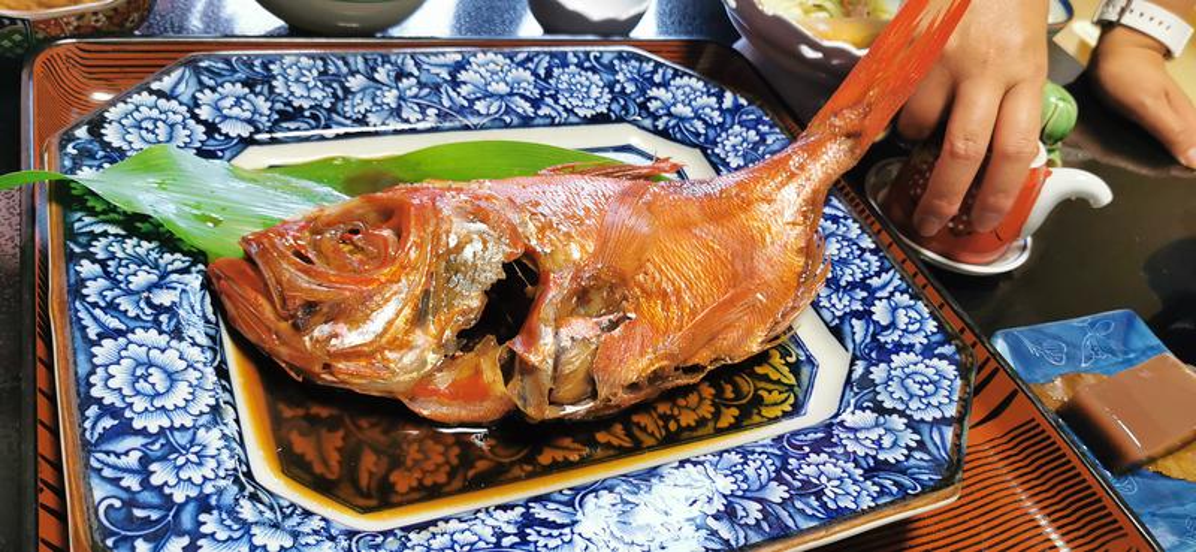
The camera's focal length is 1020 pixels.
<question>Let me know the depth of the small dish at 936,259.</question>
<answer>45.2cm</answer>
